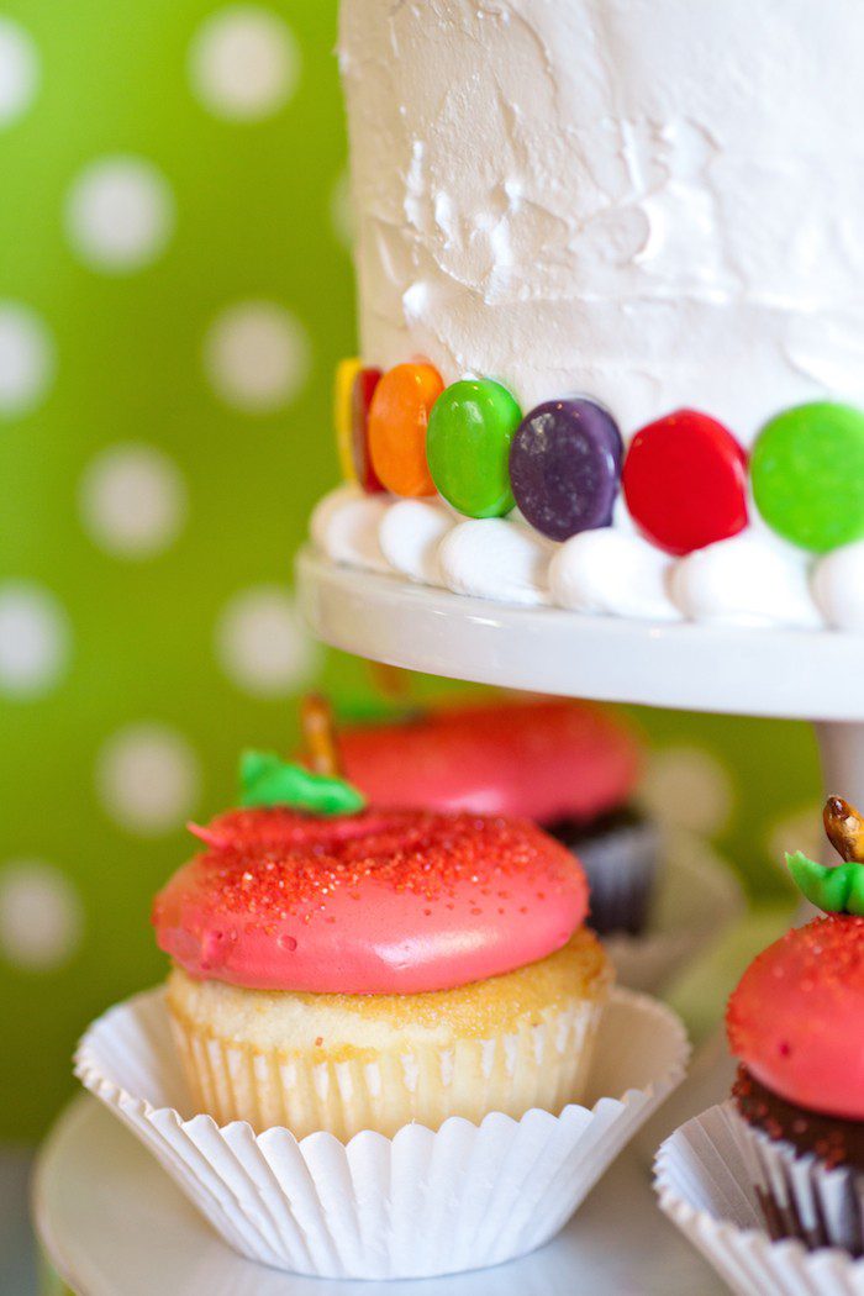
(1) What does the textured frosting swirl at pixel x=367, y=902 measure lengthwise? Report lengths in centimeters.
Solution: 6
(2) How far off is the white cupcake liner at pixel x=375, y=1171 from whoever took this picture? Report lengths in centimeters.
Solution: 32
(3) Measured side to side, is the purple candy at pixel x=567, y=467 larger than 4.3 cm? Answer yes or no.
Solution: no
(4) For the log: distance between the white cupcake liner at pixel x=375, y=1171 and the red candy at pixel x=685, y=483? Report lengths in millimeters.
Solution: 112
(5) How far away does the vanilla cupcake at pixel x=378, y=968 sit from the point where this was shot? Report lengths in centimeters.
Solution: 31
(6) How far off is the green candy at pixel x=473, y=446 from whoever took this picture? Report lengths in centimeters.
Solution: 30
